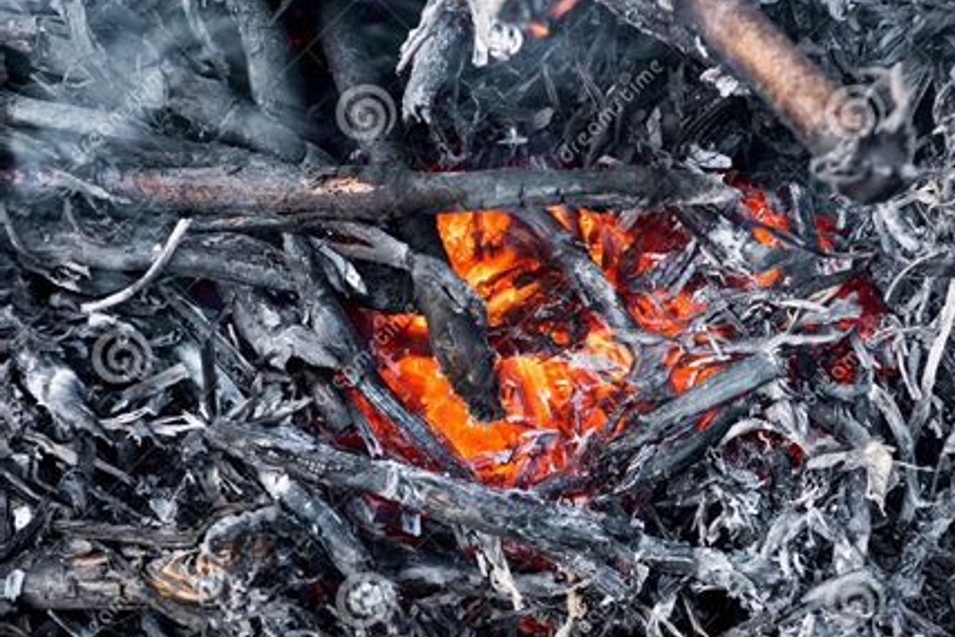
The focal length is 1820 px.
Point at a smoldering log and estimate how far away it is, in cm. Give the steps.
Position in the image: (486, 512)
Endpoints: (209, 432), (750, 588)
Size in pixels = sqrt((750 - 209)^2 + (588 - 432)^2) = 563 px
True size ≈ 35.0 cm
Depth = focal length * true size / size in pixels = 1820 * 35.0 / 563 = 113.1 cm
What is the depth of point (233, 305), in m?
1.18
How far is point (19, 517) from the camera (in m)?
1.17
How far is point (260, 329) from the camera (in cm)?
116.7
